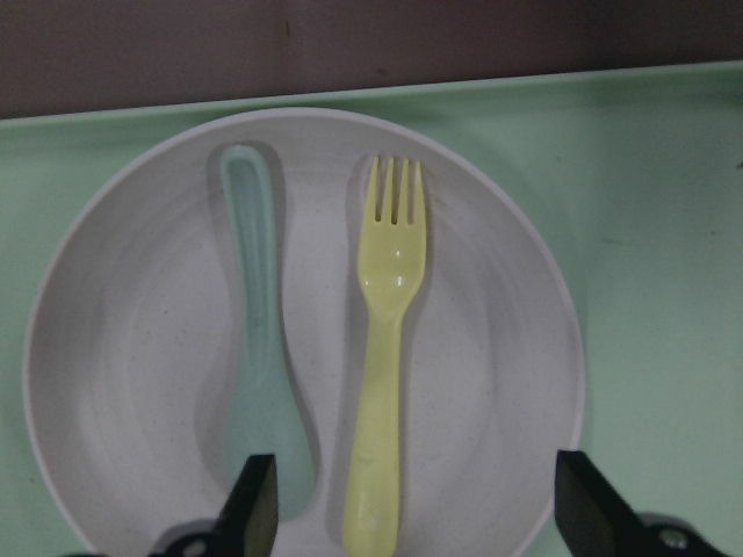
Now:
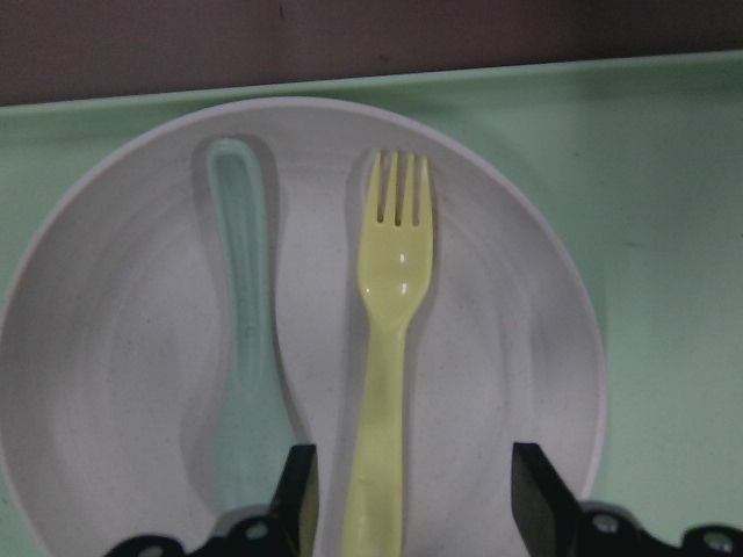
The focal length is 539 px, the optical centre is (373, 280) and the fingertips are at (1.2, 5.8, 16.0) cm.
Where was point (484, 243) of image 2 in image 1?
[473, 240]
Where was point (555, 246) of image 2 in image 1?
[536, 243]
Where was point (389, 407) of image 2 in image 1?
[386, 392]
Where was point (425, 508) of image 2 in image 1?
[421, 486]
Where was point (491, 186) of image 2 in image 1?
[479, 188]
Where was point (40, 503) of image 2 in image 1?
[66, 479]
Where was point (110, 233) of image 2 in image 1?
[132, 232]
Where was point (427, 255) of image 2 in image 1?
[421, 251]
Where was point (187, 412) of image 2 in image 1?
[201, 396]
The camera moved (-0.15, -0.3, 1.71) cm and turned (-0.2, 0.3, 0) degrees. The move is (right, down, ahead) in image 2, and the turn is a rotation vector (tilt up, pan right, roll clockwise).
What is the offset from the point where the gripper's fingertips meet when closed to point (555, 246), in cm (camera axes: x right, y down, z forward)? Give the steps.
Same point in image 1: (536, 243)
Lens distortion: small
Corrected for the turn = (536, 243) rotated by (0.2, -0.3, 0) degrees = (533, 241)
Shift in x = 533 - 555 = -22 px
Pixels from centre = 533 - 373 = 160 px
Depth = (focal length · move right - pixels from centre · move ahead) / shift = (539 · (-0.15) - 160 · 1.71) / (-22) = (-80.85 - 273.6) / (-22) = -354.45 / (-22) = 16.1 cm
Right of the camera = (x - centre x) · depth / focal length = (555 - 373) · 16.1 / 539 = 5.4 cm
Down from the camera = (y - centre y) · depth / focal length = (246 - 280) · 16.1 / 539 = -1.0 cm
Offset = (right, down, depth) - fingertips = (5.4, -1.0, 16.1) - (1.2, 5.8, 16.0) = (4.2, -6.8, 0.1) cm
Would closing now pinch that exact spot? no
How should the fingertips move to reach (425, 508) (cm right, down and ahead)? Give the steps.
Same point in image 1: (421, 486)
Lens distortion: small
Corrected for the turn = (421, 486) rotated by (0.2, -0.3, 0) degrees = (418, 484)
Shift in y = 484 - 508 = -24 px
Pixels from centre = 484 - 280 = 204 px
Depth = (focal length · move down - pixels from centre · move ahead) / shift = (539 · (-0.3) - 204 · 1.71) / (-24) = (-161.7 - 348.84) / (-24) = -510.54 / (-24) = 21.3 cm
Right of the camera = (x - centre x) · depth / focal length = (425 - 373) · 21.3 / 539 = 2.1 cm
Down from the camera = (y - centre y) · depth / focal length = (508 - 280) · 21.3 / 539 = 9.0 cm
Offset = (right, down, depth) - fingertips = (2.1, 9.0, 21.3) - (1.2, 5.8, 16.0) = (0.9, 3.2, 5.3) cm
Would closing now pinch that exact spot? no
